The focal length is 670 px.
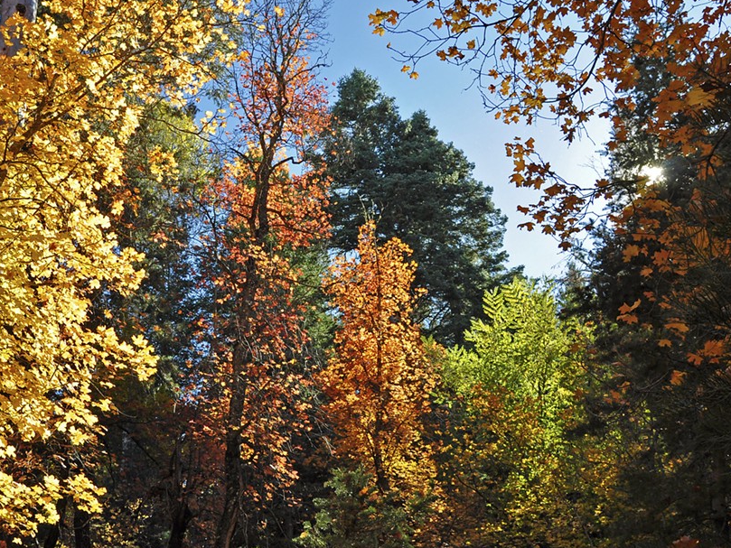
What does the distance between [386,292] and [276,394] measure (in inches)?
277

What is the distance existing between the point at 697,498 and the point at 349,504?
4494 mm

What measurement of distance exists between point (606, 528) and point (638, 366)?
755cm

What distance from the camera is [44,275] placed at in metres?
5.77

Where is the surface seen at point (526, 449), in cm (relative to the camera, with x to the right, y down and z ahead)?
(432, 478, 1922)

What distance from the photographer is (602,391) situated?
53.3ft

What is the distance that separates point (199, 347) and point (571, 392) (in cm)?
1216

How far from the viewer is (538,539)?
64.1ft

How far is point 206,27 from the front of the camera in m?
8.31

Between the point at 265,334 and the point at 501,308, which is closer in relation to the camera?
the point at 265,334

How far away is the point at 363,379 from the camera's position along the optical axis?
16885 millimetres

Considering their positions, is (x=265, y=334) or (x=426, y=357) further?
(x=426, y=357)

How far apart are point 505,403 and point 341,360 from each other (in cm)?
574

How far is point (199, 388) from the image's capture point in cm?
1223

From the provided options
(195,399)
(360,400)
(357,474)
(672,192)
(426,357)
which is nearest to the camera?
(672,192)

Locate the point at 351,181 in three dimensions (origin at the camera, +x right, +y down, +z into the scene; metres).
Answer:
(-0.69, -4.32, 31.59)

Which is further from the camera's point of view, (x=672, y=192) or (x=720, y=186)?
(x=672, y=192)

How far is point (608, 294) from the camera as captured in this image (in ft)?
47.6

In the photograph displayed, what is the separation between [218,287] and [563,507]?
10.7 meters

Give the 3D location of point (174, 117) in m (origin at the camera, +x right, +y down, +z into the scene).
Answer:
(-3.54, -2.90, 12.13)

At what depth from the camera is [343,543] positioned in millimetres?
9952

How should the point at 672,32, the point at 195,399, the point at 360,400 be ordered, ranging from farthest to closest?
the point at 360,400 → the point at 195,399 → the point at 672,32

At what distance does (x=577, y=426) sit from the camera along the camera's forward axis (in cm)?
1694
